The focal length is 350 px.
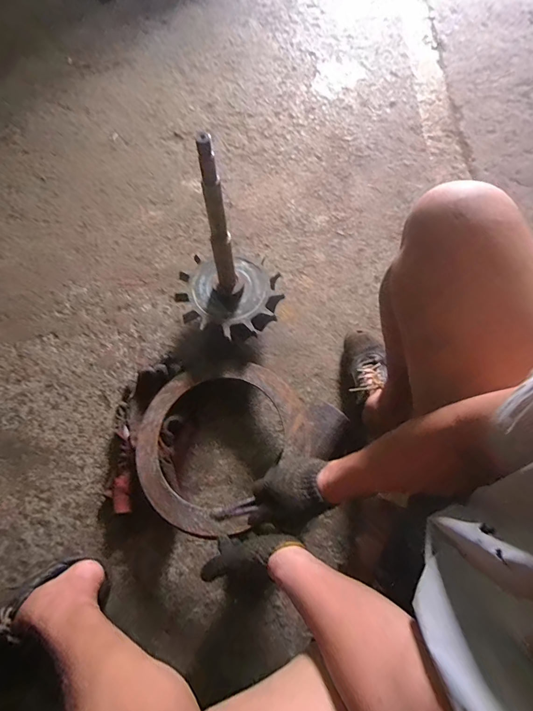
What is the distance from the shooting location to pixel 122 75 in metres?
1.237

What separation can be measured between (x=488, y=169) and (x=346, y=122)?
46.7 cm

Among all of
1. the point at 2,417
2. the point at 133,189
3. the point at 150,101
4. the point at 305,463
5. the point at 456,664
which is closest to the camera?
the point at 456,664

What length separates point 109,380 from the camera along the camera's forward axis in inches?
33.58

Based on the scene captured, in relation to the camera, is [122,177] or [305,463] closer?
[305,463]

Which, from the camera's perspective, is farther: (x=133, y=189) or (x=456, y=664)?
(x=133, y=189)

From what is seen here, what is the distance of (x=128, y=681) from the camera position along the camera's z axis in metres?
0.419

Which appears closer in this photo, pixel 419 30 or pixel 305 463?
pixel 305 463

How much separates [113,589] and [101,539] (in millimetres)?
114

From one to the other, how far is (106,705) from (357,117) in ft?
4.865

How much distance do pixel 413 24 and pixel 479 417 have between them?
1692 mm

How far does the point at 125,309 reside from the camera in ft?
3.005

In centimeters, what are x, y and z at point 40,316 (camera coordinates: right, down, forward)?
(-58.1, -9.9, 91.1)

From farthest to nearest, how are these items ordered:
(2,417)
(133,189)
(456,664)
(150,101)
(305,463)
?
1. (150,101)
2. (133,189)
3. (2,417)
4. (305,463)
5. (456,664)

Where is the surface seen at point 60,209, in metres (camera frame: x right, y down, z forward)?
(-0.601, -0.424, 1.035)

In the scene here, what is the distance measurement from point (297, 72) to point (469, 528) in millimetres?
1469

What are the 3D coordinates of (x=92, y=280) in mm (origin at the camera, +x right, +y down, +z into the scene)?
(-464, -198, 943)

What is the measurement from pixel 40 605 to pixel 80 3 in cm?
196.5

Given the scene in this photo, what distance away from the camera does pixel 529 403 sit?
0.289m

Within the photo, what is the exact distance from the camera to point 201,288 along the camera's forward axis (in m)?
0.794

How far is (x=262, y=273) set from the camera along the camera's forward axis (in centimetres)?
80.9

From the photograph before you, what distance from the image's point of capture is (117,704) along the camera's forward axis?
0.393 metres

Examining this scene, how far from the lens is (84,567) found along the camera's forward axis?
2.161 ft
